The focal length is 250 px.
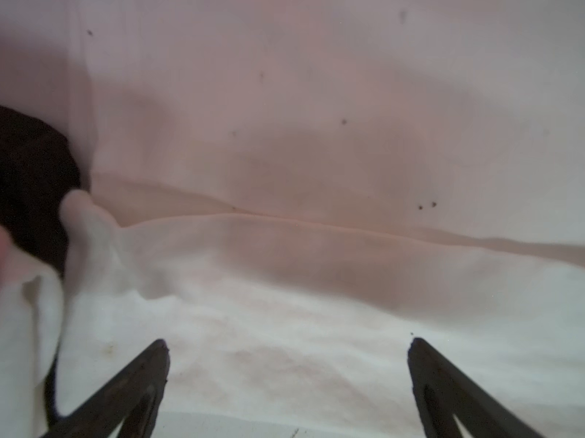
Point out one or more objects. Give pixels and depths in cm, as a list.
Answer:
- dark cloth (3, 171): 9.6 cm

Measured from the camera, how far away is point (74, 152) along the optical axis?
0.110m

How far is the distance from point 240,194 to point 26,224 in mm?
85

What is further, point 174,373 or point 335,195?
point 174,373

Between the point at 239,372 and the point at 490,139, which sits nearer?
the point at 490,139

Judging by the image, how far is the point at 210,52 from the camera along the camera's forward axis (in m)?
0.096

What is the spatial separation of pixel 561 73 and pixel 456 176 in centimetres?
4.6

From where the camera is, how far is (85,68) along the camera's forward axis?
10.1 cm

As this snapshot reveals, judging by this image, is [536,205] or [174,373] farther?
[174,373]

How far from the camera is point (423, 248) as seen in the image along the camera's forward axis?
10.9cm

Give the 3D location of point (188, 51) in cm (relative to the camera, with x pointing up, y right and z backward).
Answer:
(6.3, -4.2, -9.7)

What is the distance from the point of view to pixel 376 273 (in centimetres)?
11.3

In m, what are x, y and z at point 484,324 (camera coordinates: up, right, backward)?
(-0.045, 0.088, -0.115)

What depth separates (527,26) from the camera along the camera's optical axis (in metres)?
0.087

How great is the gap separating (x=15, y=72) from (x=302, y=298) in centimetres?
15.9

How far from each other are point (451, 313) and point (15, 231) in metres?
0.187

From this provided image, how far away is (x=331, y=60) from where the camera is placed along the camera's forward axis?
0.310 ft

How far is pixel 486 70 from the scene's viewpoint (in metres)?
0.091
